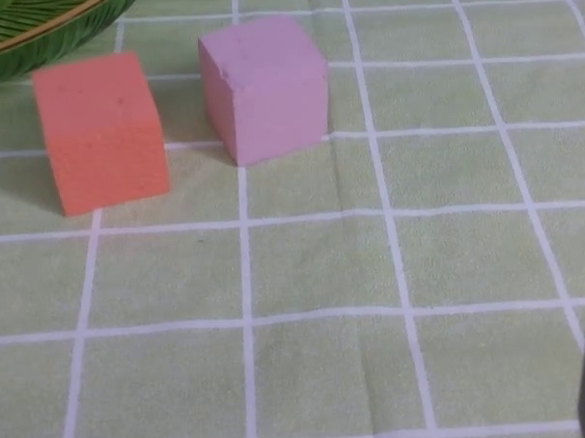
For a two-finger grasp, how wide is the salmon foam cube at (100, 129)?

Close to 35 mm.

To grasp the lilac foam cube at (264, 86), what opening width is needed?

It measures about 47 mm.

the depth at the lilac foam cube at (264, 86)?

287 mm.

